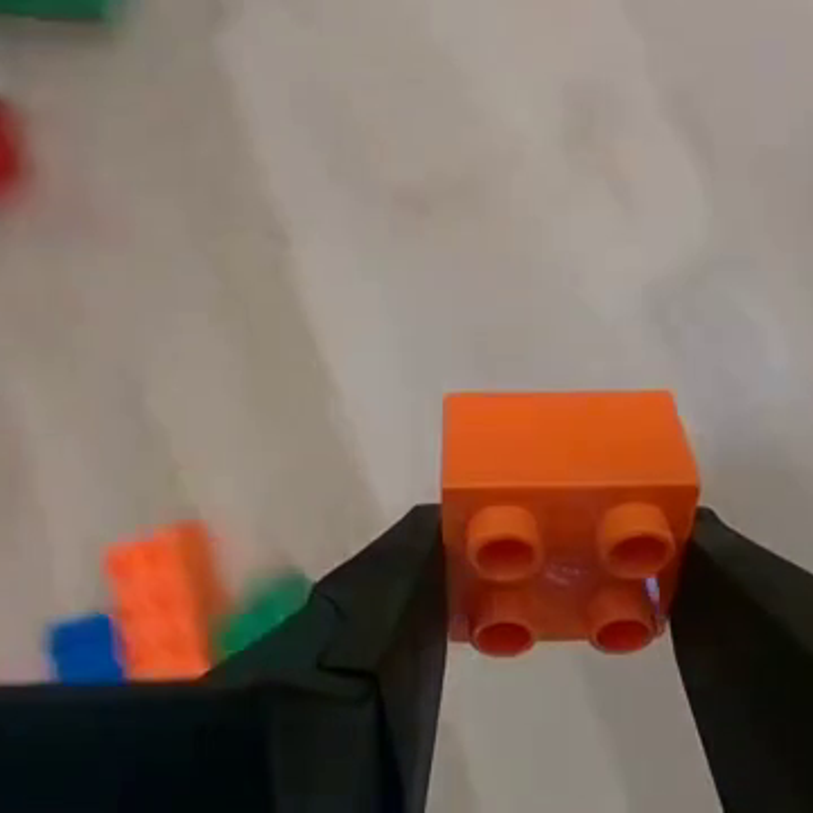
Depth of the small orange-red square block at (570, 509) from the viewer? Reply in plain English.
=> The small orange-red square block at (570, 509) appears at a camera distance of 0.089 meters.
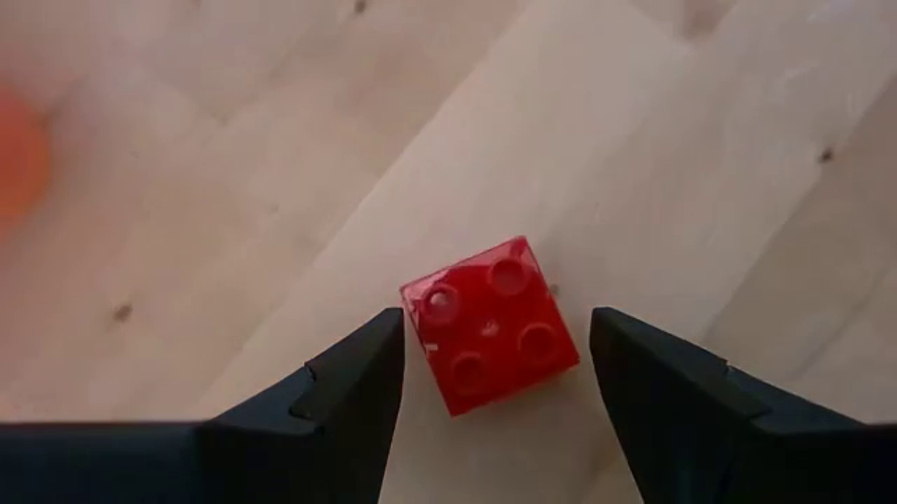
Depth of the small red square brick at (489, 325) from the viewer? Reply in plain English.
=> The small red square brick at (489, 325) appears at a camera distance of 0.099 meters.
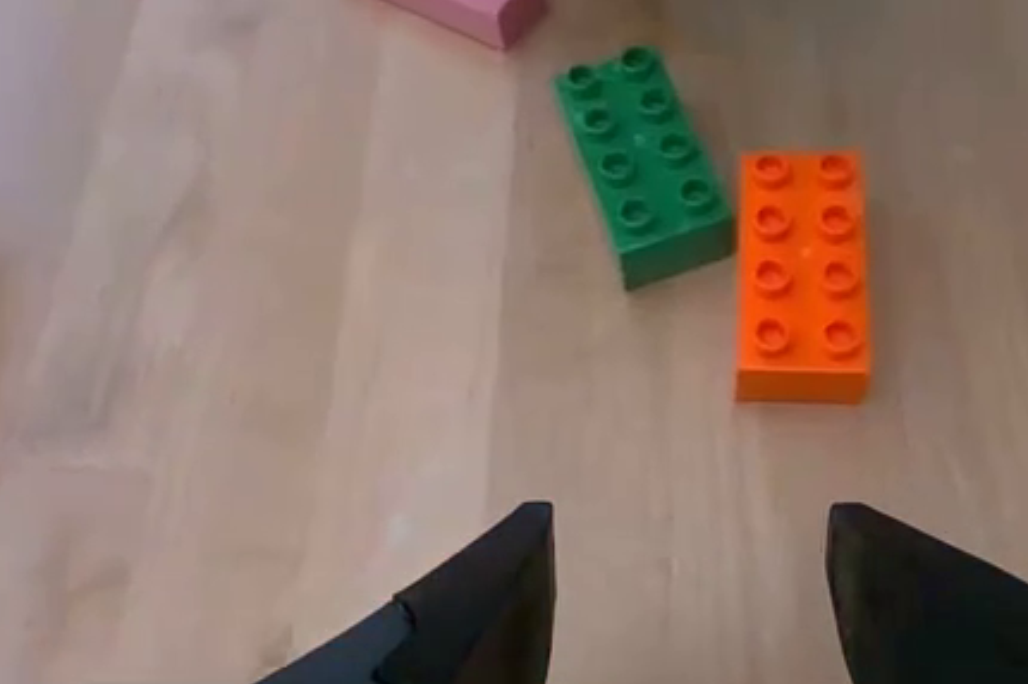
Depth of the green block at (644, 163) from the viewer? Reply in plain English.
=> The green block at (644, 163) appears at a camera distance of 0.206 meters.
